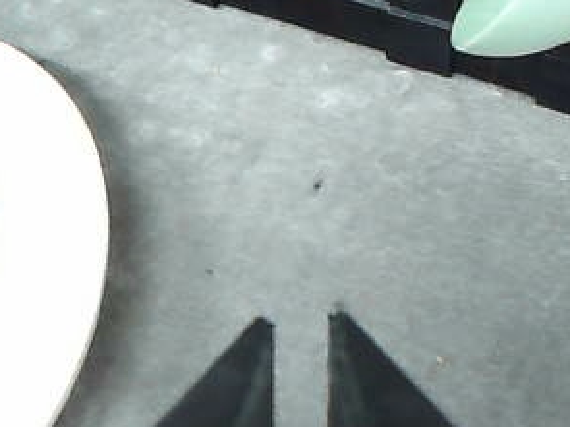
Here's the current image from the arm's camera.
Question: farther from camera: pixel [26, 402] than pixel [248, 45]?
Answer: no

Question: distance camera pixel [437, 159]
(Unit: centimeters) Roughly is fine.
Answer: 27

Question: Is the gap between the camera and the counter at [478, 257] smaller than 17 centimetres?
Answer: no

